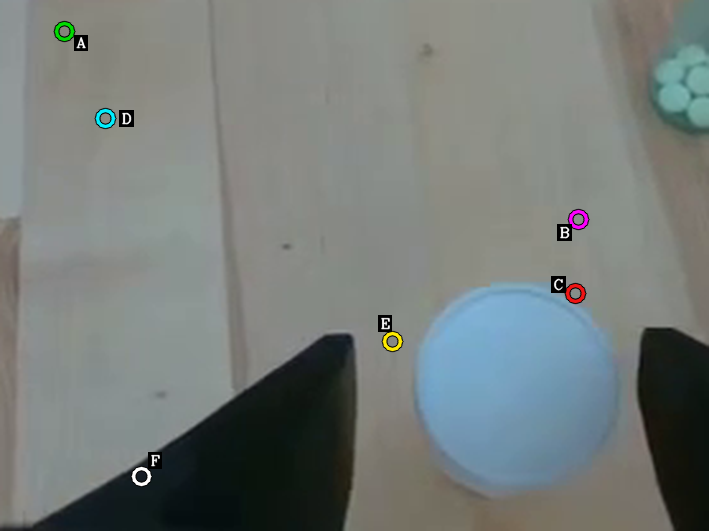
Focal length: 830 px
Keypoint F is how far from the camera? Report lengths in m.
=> 0.070
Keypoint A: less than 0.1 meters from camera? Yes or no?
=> no
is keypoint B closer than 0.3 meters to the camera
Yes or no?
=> yes
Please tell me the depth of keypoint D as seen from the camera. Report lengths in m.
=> 0.192
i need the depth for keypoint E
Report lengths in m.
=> 0.170
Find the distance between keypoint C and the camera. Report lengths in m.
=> 0.170
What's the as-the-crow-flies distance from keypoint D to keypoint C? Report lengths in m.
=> 0.113
